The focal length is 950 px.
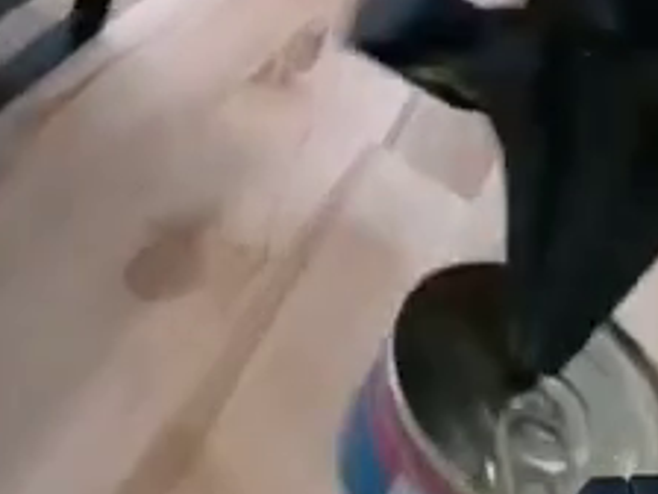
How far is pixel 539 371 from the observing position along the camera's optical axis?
0.748 ft

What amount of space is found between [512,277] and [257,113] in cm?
13.4

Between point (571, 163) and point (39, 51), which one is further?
point (39, 51)

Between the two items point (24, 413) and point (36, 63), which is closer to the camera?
point (24, 413)

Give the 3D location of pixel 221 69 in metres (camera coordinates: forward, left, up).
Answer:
(0.343, 0.033, 0.058)

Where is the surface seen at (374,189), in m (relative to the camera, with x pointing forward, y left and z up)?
(0.330, -0.016, 0.019)

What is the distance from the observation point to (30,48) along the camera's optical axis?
0.313m

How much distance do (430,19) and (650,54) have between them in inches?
3.05

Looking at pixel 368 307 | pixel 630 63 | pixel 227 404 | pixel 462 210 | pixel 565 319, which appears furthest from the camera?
pixel 462 210

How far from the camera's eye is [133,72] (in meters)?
0.325

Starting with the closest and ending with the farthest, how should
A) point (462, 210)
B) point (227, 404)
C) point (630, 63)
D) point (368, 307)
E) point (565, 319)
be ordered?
1. point (630, 63)
2. point (565, 319)
3. point (227, 404)
4. point (368, 307)
5. point (462, 210)

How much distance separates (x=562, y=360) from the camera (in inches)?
8.93

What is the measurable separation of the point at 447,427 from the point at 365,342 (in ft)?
0.235

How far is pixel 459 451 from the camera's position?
0.687 ft

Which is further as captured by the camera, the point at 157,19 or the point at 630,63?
the point at 157,19

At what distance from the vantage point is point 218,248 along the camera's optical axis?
286mm

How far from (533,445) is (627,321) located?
0.133 meters

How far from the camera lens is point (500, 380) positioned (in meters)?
0.225

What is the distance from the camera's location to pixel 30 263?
25.9 centimetres

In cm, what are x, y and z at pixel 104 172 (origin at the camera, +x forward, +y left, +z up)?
(29.0, 6.0, 2.0)

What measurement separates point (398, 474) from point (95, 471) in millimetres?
67

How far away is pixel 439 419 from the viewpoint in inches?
8.36

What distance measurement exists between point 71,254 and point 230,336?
4.4 cm
